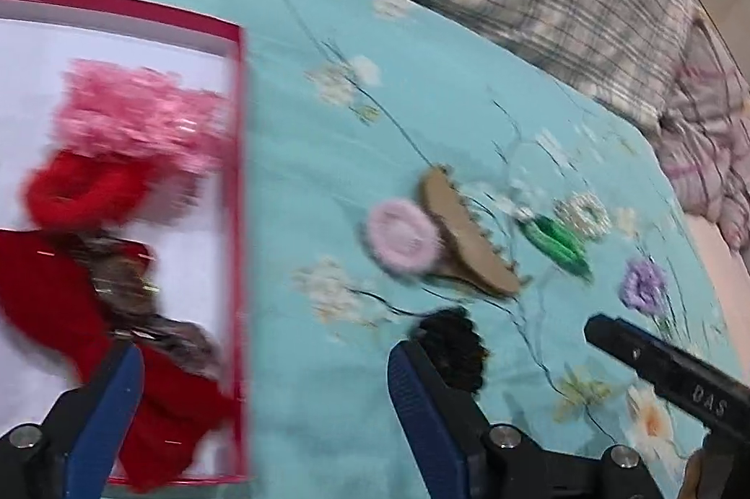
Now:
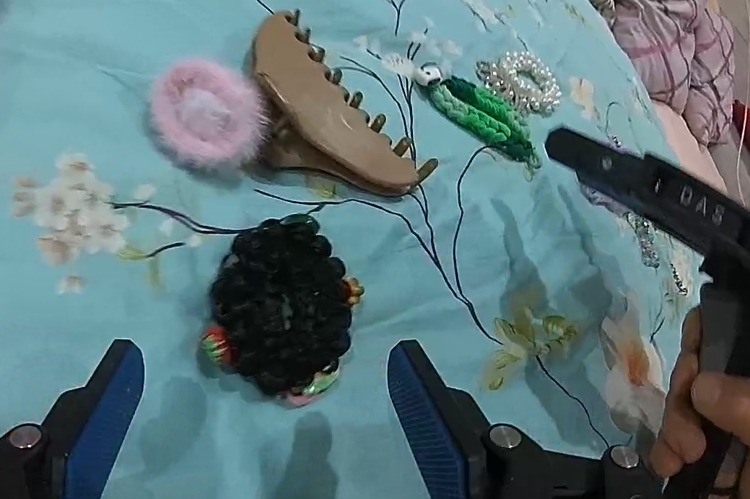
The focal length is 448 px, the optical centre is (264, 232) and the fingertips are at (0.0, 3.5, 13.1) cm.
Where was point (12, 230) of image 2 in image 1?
[294, 300]
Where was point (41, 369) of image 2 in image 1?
[320, 391]
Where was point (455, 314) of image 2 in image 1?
[537, 375]
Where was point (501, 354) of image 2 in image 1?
[563, 401]
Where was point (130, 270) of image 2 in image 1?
[363, 333]
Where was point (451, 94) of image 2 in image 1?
[537, 228]
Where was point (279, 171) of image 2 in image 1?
[437, 278]
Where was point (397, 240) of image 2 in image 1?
[506, 327]
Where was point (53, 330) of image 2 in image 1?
[326, 367]
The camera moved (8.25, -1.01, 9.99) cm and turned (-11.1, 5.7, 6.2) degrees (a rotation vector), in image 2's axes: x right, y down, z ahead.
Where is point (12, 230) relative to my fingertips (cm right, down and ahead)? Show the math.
Same point in image 1: (294, 300)
Lens distortion: too large to triangulate
Estimated depth ≈ 13.9 cm
Right of the camera ≈ -8.8 cm
Down from the camera ≈ -0.1 cm
Offset = (right, down, depth) - fingertips = (-8.8, -0.1, 13.9) - (0.0, 3.5, 13.1) = (-8.8, -3.6, 0.8) cm
Would the fingertips close on that exact spot? no
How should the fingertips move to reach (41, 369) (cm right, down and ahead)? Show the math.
Same point in image 1: (320, 391)
Lens distortion: too large to triangulate
Estimated depth ≈ 12.7 cm
Right of the camera ≈ -7.2 cm
Down from the camera ≈ 4.4 cm
Offset = (right, down, depth) - fingertips = (-7.2, 4.4, 12.7) - (0.0, 3.5, 13.1) = (-7.2, 0.9, -0.4) cm
Would the fingertips close on that exact spot? no
